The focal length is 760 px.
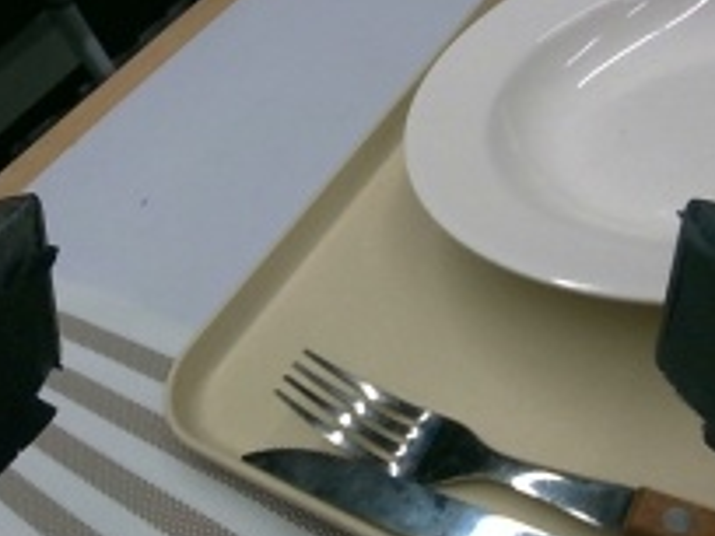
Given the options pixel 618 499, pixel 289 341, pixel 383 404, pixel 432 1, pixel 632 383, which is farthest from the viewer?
pixel 432 1

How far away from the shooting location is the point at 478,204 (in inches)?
9.66

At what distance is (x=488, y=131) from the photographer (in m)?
0.279

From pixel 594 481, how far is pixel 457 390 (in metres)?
0.054

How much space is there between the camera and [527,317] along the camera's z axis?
24.7cm

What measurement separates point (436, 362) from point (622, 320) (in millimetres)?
57

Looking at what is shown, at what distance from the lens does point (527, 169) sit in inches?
10.76

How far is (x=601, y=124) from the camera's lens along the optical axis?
0.292m

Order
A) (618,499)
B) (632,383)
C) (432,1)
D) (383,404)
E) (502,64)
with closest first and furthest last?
(618,499)
(632,383)
(383,404)
(502,64)
(432,1)

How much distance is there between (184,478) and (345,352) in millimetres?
68

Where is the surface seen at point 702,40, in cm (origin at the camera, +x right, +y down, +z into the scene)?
(13.4, -8.9, 30.4)

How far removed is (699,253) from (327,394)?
6.75 inches

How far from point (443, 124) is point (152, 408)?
151mm

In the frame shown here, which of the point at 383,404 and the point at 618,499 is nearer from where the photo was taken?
the point at 618,499

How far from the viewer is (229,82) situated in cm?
46.5

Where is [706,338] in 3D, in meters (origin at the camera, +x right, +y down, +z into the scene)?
(0.040, 0.008, 0.091)

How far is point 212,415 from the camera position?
261 mm

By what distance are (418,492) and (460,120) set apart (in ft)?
0.458

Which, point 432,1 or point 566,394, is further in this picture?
point 432,1

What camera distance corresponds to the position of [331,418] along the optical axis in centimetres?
24.1

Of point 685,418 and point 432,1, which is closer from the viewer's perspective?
point 685,418

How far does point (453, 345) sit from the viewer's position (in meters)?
0.249

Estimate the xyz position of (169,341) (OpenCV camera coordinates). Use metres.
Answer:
(-0.076, 0.030, 0.304)
